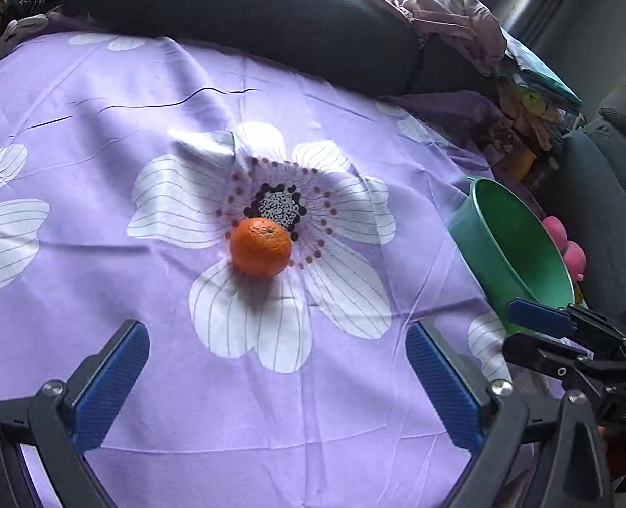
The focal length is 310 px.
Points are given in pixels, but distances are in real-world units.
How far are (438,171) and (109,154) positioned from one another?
0.45 metres

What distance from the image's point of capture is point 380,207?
0.29 m

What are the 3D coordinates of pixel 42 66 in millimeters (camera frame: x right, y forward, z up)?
(-342, 223, 239)

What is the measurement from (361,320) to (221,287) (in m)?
0.11

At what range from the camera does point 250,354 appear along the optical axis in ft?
0.58

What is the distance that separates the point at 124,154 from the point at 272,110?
20.7cm

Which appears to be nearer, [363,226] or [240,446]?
[240,446]

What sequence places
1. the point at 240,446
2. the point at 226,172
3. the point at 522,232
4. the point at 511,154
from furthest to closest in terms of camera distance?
the point at 511,154 > the point at 522,232 > the point at 226,172 > the point at 240,446

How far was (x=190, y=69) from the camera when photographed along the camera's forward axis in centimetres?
31.9

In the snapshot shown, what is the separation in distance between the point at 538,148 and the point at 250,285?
2.938 feet

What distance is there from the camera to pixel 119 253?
15.3 cm

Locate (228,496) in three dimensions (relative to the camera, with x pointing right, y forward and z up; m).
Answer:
(-0.035, 0.106, -0.113)

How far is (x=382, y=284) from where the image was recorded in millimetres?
260

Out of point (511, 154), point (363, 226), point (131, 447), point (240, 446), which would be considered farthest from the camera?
point (511, 154)

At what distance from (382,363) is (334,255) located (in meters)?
0.10

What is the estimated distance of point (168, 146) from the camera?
209 millimetres

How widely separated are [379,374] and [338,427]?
0.06 m

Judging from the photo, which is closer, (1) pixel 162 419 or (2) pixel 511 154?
(1) pixel 162 419

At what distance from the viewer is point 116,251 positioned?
15.3 cm

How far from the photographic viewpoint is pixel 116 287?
142 mm

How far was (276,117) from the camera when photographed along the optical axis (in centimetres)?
34.0

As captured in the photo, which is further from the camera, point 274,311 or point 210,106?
point 210,106

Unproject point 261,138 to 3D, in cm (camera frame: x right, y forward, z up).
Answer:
(-4.8, 27.7, 10.9)
